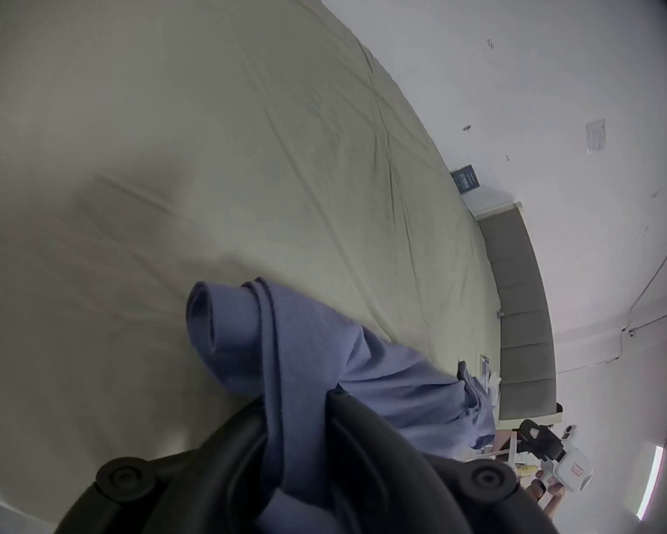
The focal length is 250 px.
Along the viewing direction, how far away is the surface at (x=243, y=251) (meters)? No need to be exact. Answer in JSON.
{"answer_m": 0.14}
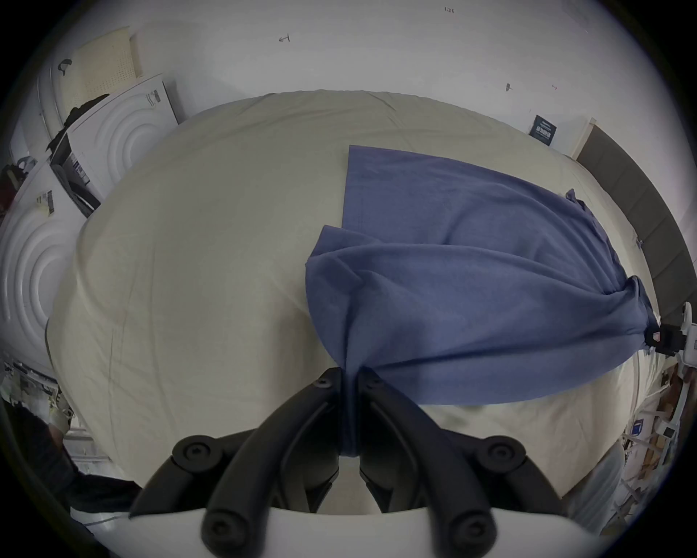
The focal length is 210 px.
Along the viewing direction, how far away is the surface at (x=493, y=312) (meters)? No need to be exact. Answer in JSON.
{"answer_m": 0.15}
